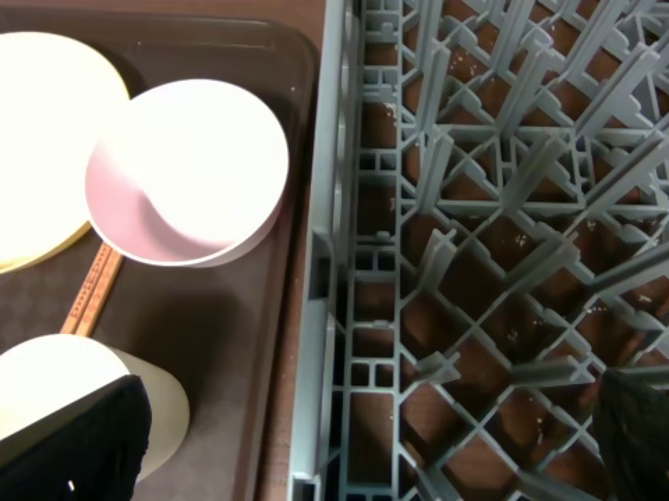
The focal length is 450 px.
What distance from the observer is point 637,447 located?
7.3 cm

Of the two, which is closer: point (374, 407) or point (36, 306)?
point (374, 407)

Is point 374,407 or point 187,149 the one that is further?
point 187,149

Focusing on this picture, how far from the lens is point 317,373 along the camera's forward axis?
17.2cm

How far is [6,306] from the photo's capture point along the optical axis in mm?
295

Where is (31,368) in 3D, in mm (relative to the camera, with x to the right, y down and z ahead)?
(-128, 50, 198)

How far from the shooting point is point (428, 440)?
0.249 metres

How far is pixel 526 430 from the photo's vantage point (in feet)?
0.799

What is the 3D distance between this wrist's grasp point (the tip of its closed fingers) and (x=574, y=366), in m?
0.119

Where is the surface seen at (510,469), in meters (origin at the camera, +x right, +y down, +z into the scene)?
(0.096, 0.119, 0.239)

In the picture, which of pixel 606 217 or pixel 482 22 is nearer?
pixel 606 217

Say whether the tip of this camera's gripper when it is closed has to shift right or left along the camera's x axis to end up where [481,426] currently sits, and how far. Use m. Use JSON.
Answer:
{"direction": "right", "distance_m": 0.073}

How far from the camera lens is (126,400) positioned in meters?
0.091

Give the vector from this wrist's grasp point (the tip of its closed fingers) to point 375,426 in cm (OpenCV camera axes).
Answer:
(1.7, 6.3, 15.5)

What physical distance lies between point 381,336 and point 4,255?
0.809ft

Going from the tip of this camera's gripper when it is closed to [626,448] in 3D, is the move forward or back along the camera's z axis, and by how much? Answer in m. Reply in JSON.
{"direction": "back", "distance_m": 0.019}

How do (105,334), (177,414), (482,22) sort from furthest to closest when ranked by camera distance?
(482,22) > (105,334) > (177,414)

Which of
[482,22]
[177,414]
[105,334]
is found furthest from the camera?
[482,22]

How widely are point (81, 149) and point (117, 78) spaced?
5.5 centimetres

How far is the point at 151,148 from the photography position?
29.1cm

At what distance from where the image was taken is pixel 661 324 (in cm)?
24.3

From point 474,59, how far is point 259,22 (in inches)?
6.36

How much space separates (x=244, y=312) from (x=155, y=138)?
0.123 meters

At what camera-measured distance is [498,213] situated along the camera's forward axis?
0.907ft

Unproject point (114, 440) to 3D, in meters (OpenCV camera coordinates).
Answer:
(-0.041, 0.036, 0.087)

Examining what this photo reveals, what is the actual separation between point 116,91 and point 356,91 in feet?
0.552

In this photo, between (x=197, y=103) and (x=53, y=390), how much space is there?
0.176m
